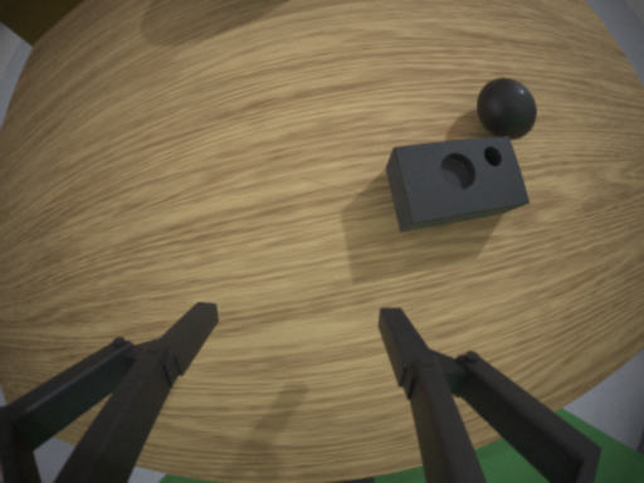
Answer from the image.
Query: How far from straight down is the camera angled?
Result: About 8 deg
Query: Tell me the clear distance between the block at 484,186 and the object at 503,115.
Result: About 0.008 meters
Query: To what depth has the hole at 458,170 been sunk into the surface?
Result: About 0.008 meters
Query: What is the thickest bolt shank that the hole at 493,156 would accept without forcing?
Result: About 0.012 meters
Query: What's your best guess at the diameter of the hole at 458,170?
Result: About 0.021 meters
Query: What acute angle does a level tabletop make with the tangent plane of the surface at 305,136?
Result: About 0 deg
